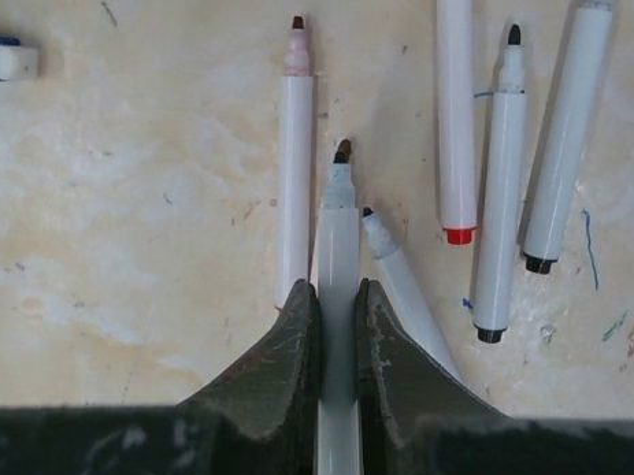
Pick the nearer of the surface at (369,104) and the surface at (13,203).

surface at (369,104)

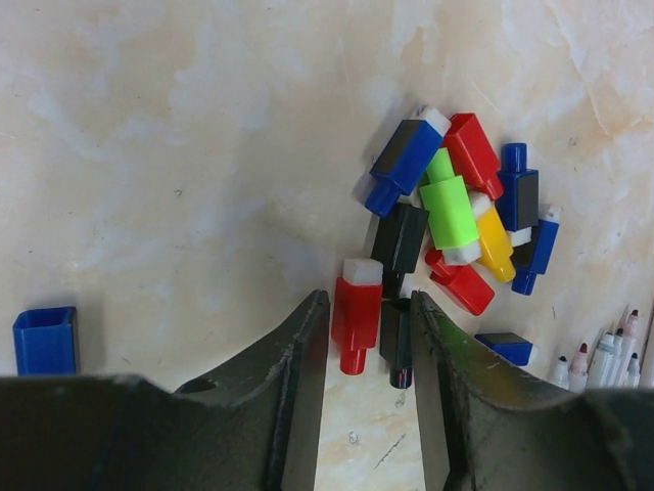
Pick the nearer of the surface at (633,84) and the surface at (320,358).

surface at (320,358)

